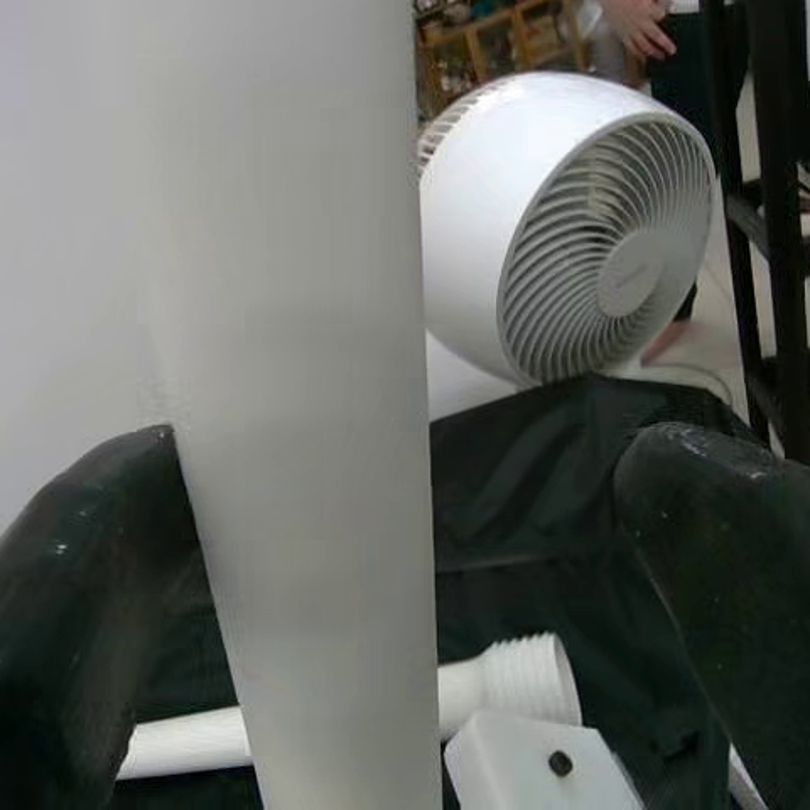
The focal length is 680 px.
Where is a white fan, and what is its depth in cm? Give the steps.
Pixel: (567, 186)
Edge pixels: (561, 75), (577, 373)
Size in pixels = sqrt((577 - 561)**2 + (373 - 75)**2) = 298 px
Physical size ~ 26.4 cm
Depth = focal length * physical size / size in pixels = 680 * 26.4 / 298 = 60.2 cm
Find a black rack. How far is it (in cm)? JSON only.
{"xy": [785, 383], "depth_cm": 84.3}
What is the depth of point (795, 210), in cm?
74.2
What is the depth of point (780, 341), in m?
0.824
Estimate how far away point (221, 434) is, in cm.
7.7
